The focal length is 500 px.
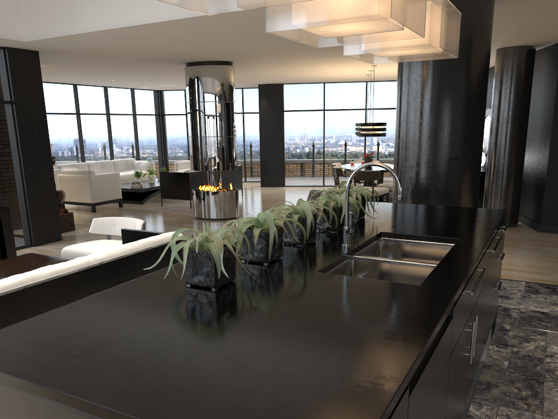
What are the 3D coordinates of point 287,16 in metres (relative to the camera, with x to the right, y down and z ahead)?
(0.04, -0.79, 2.16)

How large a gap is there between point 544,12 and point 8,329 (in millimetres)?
5805

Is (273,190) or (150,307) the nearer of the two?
(150,307)

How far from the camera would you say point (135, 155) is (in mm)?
14654

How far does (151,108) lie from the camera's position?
1515 cm

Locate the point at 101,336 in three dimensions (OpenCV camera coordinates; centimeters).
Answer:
(-52, 37, 144)

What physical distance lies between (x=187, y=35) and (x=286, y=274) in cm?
503

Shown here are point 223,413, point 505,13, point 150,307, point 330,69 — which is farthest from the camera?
point 330,69

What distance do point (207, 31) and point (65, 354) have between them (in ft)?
17.6

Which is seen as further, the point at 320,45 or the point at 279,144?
the point at 279,144

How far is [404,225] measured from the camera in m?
3.02

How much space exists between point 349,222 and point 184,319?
1168 mm

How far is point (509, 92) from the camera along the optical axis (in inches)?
309

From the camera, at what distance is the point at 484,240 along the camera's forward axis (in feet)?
8.48

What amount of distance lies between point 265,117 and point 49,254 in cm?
814

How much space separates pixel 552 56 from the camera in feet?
25.1

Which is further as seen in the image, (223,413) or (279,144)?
(279,144)

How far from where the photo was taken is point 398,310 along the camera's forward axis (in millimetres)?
1621

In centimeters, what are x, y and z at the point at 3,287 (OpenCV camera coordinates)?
(-161, 45, 289)

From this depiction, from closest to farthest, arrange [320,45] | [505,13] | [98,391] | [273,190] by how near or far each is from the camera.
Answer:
[98,391]
[320,45]
[505,13]
[273,190]

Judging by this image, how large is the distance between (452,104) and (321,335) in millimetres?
3688

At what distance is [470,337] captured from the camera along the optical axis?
228 cm

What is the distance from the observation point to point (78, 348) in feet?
4.48
